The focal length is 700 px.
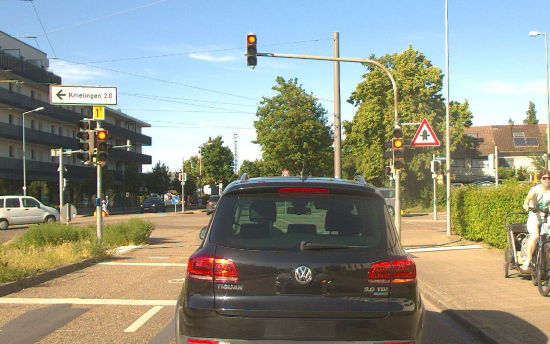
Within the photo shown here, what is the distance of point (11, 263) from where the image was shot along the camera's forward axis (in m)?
12.0

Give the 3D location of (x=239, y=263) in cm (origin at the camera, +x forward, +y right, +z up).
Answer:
(469, -23, -58)

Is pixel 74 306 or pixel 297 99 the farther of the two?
pixel 297 99

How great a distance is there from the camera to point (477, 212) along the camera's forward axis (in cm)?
1992

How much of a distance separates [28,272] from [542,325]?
8.33 meters

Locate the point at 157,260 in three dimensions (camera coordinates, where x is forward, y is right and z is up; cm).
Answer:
(1653, -274, -198)

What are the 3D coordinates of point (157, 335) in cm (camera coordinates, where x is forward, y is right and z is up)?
(776, -128, -171)

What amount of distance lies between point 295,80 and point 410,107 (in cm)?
2159

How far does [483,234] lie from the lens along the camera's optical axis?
64.8 feet

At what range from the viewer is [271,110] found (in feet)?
227

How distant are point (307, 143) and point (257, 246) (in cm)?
6227

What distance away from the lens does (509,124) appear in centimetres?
7635

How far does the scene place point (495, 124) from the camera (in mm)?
75834

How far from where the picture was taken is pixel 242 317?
457 cm

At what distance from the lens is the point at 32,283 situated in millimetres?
12034

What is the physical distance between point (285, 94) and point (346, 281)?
62217 mm

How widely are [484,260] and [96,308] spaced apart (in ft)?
29.7

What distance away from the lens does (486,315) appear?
27.6 feet

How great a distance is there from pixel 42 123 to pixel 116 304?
70.2 meters

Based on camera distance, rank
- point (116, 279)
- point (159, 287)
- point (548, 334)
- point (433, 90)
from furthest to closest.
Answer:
point (433, 90)
point (116, 279)
point (159, 287)
point (548, 334)

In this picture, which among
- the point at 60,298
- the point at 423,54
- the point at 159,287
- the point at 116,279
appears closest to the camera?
the point at 60,298

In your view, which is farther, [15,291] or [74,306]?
[15,291]

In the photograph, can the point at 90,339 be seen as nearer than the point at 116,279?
Yes
